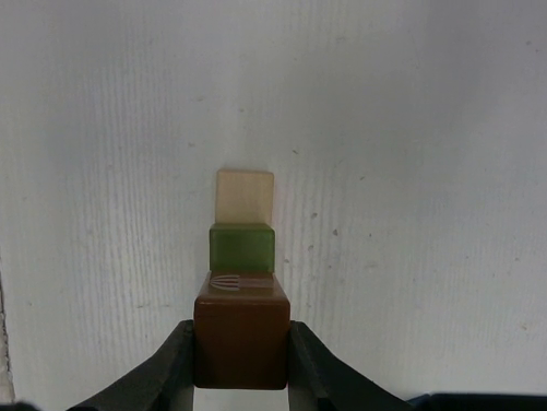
If a scanner read this picture from top to bottom, which of the reddish brown block located at <240, 327> or the pale tan block located at <245, 197> would get scanned last? the reddish brown block
If the lens is focused on the pale tan block located at <245, 197>, should I tell the photographer to turn the focus farther or nearer to sharpen the reddish brown block located at <240, 327>? nearer
Would a line sliding down from the top of the photo reach the olive green block located at <241, 248> before the reddish brown block located at <240, 327>? yes
